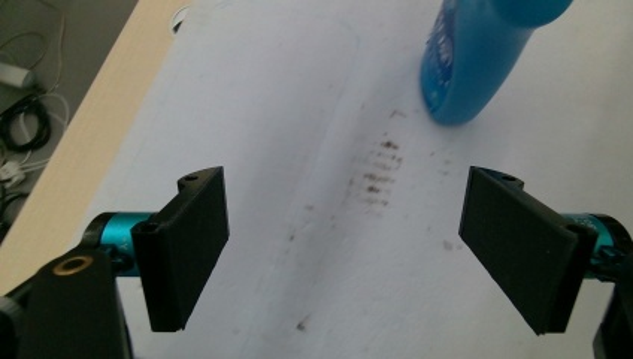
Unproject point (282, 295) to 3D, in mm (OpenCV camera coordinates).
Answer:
(-30, 102, 285)

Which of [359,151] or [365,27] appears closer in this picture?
[359,151]

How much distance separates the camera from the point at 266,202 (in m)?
0.31

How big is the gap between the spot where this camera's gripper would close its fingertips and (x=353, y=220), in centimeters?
18.4

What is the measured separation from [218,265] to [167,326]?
23.6 cm

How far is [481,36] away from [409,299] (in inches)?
8.05

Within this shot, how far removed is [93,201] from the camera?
328mm

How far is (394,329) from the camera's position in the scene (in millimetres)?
269

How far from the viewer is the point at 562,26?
316 mm

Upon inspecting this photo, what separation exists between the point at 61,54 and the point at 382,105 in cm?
142.4

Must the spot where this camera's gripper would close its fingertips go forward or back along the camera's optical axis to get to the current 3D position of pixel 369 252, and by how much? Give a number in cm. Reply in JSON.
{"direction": "forward", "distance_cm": 17.2}

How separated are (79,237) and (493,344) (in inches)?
15.40

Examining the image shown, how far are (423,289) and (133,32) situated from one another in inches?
17.24

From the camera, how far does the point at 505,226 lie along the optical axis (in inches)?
3.33

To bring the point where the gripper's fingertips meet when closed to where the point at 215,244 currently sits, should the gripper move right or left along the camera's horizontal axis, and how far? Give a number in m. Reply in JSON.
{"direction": "left", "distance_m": 0.039}

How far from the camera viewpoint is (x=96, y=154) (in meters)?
0.36

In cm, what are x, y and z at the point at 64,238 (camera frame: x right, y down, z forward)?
(-26.9, 6.3, 34.3)

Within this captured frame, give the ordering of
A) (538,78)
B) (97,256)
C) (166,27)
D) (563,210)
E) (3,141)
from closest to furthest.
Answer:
1. (97,256)
2. (563,210)
3. (538,78)
4. (166,27)
5. (3,141)

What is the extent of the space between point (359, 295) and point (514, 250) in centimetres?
21.4

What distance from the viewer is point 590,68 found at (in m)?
0.30

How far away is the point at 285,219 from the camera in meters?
0.30

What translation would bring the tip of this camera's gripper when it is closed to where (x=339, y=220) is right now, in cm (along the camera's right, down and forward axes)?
(1.1, 3.0, 18.1)

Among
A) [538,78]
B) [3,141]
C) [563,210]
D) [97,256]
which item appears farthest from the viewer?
[3,141]

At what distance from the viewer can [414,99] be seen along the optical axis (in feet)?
1.03

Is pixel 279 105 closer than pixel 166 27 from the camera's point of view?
Yes

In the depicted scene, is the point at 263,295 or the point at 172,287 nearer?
the point at 172,287

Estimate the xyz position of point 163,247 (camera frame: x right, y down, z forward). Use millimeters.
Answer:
(-31, 14, 65)
